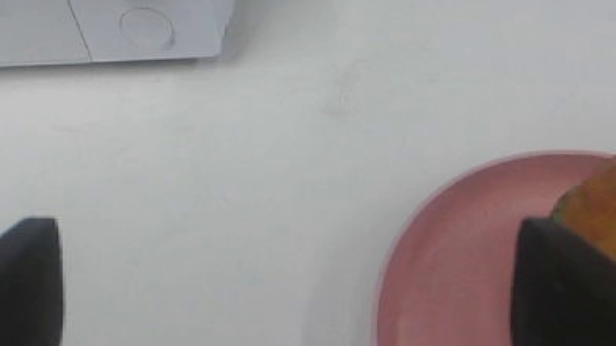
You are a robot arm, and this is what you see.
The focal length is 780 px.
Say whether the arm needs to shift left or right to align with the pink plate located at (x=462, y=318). Horizontally, the pink plate located at (x=462, y=318) is offset from the gripper to the right.
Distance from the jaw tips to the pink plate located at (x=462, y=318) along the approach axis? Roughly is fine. The forward distance from the fingertips along the tool axis to the pink plate located at (x=462, y=318) is 0.21 metres.
